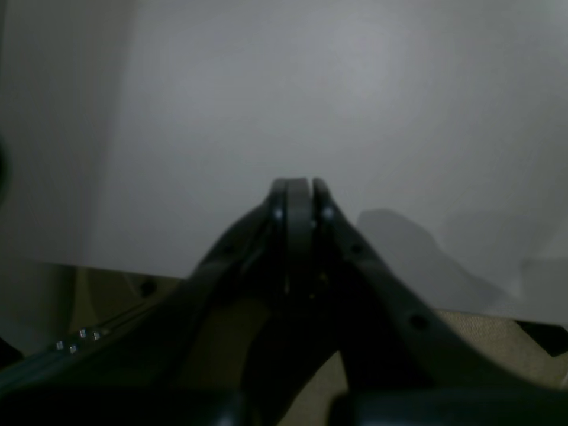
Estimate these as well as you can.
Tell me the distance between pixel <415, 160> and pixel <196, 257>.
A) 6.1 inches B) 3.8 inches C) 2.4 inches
A) 6.1 inches
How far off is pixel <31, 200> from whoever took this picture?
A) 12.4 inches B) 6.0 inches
A) 12.4 inches
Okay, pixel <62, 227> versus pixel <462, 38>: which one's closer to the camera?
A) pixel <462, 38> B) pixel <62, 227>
A) pixel <462, 38>
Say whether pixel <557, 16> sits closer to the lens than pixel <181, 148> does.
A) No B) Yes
B) Yes
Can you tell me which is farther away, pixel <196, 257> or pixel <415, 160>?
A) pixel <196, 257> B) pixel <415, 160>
A) pixel <196, 257>
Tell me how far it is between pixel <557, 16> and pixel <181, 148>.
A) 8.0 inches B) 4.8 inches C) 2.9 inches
A) 8.0 inches
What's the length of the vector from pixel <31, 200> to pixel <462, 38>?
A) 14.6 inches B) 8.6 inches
A) 14.6 inches
